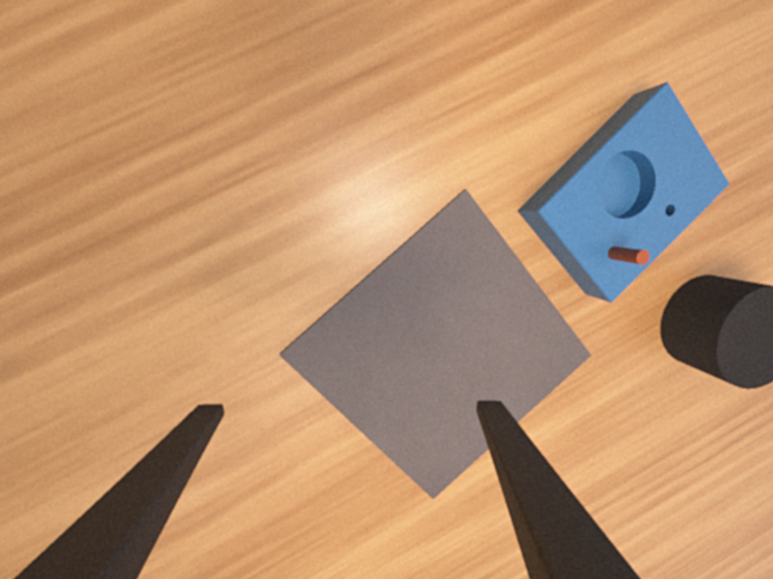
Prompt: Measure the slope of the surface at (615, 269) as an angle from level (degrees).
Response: 0

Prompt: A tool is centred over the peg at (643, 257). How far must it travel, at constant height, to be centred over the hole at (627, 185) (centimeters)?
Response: 3

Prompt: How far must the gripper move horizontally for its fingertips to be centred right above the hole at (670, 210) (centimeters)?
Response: 15

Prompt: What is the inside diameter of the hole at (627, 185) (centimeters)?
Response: 3

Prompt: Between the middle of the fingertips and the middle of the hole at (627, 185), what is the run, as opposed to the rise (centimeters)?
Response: 14

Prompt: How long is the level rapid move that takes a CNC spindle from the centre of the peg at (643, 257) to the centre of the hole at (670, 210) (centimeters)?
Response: 3

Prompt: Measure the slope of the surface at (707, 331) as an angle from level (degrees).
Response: 90

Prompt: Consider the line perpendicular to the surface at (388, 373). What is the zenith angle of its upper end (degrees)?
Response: 0

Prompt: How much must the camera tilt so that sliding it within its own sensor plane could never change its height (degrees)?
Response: 16

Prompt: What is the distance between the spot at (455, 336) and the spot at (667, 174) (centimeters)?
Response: 11

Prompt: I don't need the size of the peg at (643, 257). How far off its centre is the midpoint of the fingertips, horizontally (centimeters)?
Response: 12

